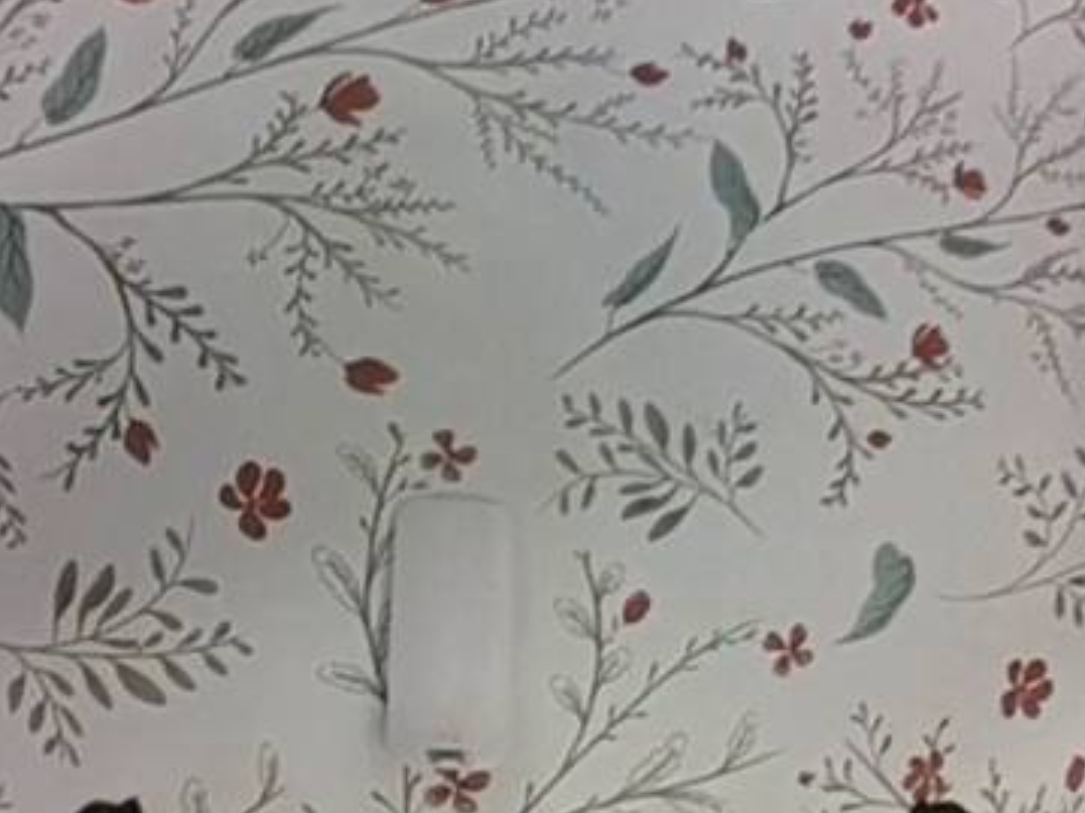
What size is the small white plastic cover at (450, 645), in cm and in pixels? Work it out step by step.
Actual size ≈ 6.1 cm
Endpoints: (447, 764), (456, 498)
Size in the image = sqrt((456 - 447)^2 + (764 - 498)^2) = 266 px
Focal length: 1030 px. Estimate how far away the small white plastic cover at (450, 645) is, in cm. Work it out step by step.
Distance from the camera = focal length * actual size / size in the image = 1030 * 6.1 / 266 = 23.6 cm
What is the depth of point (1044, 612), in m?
0.240
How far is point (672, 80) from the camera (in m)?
0.272
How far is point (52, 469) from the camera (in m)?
0.227
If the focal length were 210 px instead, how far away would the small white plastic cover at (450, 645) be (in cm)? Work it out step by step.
Distance from the camera = focal length * actual size / size in the image = 210 * 6.1 / 266 = 4.8 cm
